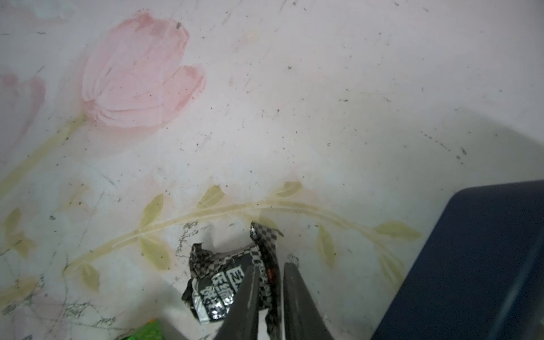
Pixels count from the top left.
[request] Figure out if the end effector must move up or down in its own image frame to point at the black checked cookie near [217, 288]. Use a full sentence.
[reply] Pointing the TCP at the black checked cookie near [217, 288] means moving it in the image down.
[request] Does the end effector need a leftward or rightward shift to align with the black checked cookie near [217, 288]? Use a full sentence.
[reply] From the hand's current position, the black checked cookie near [217, 288] is to the left.
